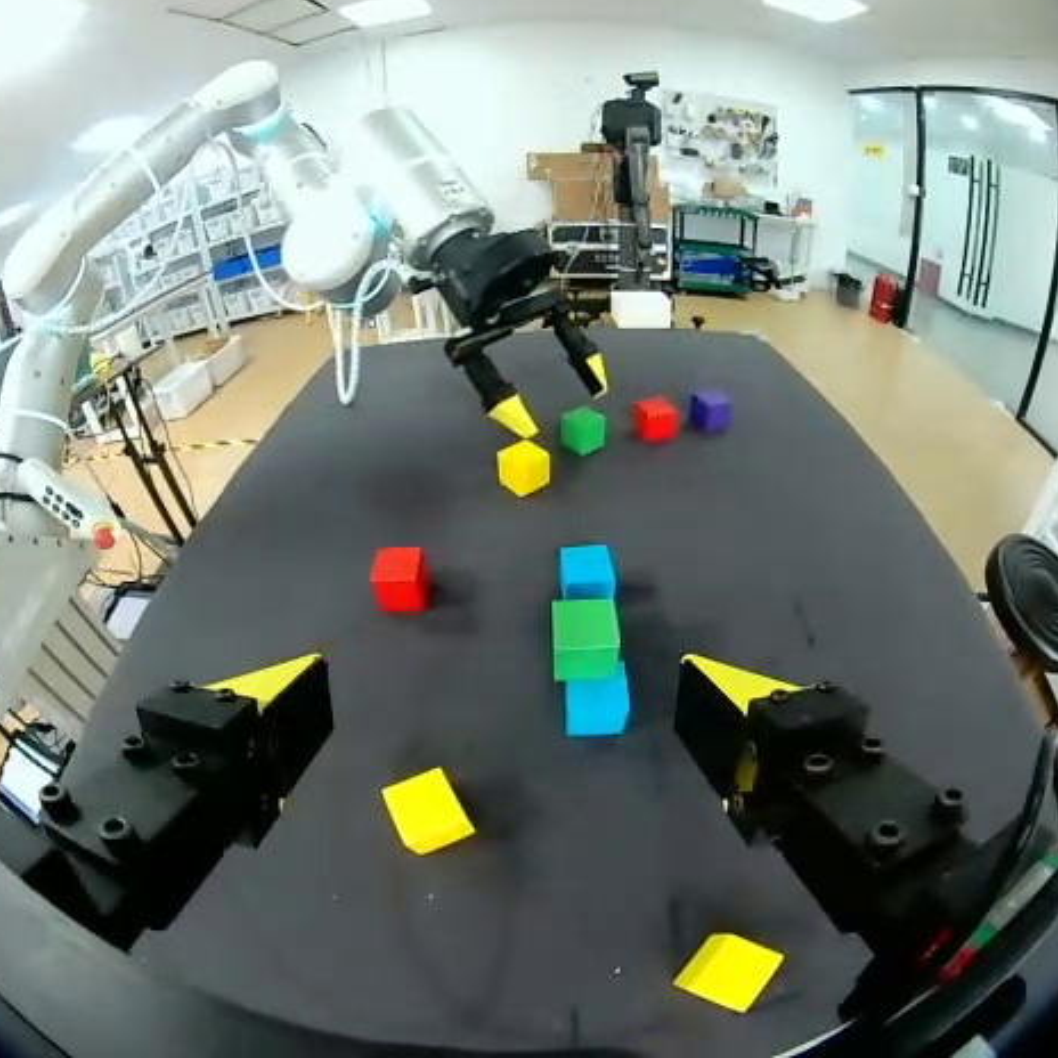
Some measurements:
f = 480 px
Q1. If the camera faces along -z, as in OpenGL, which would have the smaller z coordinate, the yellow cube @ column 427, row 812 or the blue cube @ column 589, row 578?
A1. the blue cube

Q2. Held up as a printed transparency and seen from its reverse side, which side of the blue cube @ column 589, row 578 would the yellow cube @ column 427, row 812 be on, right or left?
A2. right

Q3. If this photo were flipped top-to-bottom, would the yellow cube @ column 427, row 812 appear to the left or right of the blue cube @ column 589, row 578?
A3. left

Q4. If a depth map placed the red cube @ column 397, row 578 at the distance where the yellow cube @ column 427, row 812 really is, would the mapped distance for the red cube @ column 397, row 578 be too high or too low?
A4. too low

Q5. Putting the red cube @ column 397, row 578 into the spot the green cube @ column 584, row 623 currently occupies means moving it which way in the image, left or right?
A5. right

